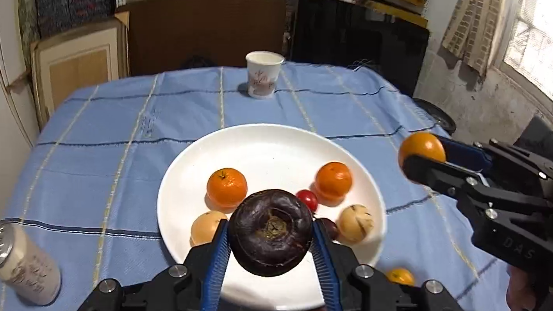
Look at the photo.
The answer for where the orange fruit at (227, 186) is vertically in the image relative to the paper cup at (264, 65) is down.
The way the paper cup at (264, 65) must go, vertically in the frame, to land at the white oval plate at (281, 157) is down.
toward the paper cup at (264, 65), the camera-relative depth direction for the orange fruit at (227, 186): farther
